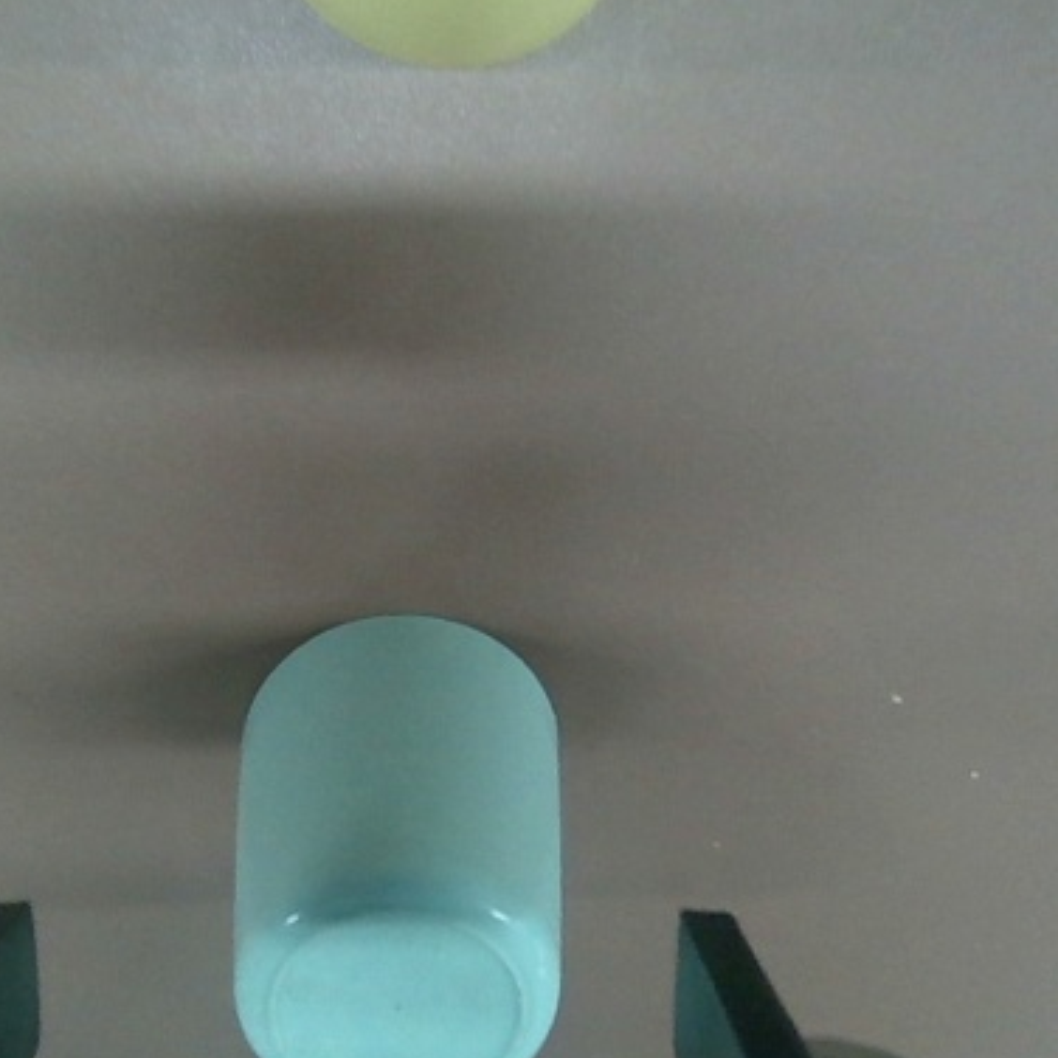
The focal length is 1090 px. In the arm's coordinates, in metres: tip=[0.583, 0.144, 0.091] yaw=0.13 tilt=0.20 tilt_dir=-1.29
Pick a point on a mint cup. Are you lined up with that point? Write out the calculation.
Mint cup: at (398, 873)
Going straight down, the gripper lands at: (370, 878)
Gap right in the picture ≈ 0.004 m
Gap up in the picture ≈ 0.000 m
Picture right, in the arm's axes = (cos(yaw), sin(yaw)) = (cos(0.13), sin(0.13)) = (0.992, 0.130)
Picture up, in the arm's axes = (-sin(yaw), cos(yaw)) = (-0.130, 0.992)
Move = gap right × picture right + gap up × picture up = 0.004 × (0.992, 0.130) + 0.000 × (-0.130, 0.992) = (0.004, 0.001) m
Target = tip + move = (0.583, 0.144) + (0.004, 0.001) = (0.587, 0.145) m
Length of the move = √(0.004² + 0.001²) = 0.004 m
Lined up (within 0.02 m)? 0.004 < 0.02, so yes
